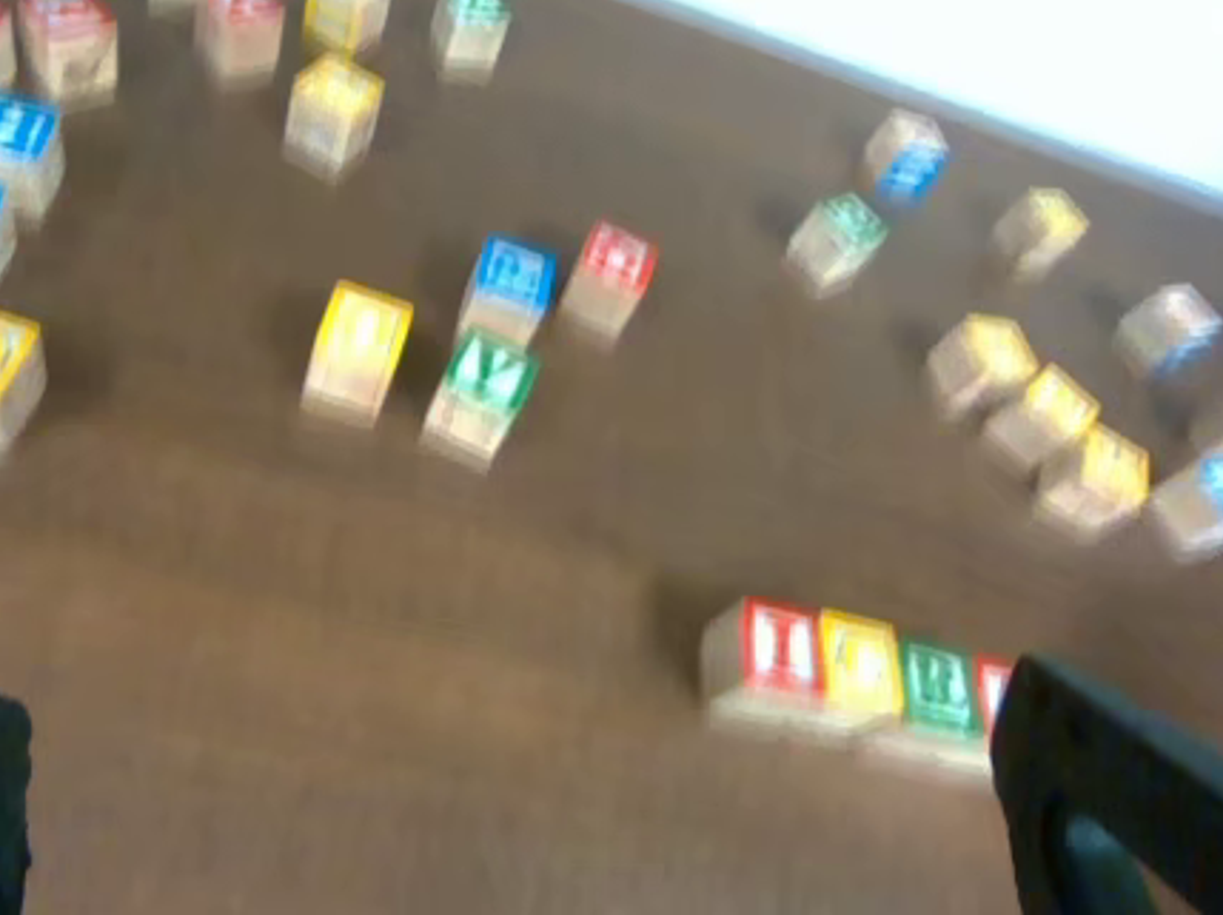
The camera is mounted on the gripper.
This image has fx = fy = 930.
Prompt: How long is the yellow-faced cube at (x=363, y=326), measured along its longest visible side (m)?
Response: About 0.049 m.

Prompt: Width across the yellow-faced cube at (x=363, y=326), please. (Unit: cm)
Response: About 2.8 cm.

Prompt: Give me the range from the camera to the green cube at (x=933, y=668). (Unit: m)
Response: About 0.325 m.

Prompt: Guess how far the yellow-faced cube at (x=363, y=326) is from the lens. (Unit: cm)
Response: About 33.9 cm.

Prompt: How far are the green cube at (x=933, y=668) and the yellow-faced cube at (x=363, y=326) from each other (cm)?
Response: About 23.7 cm.

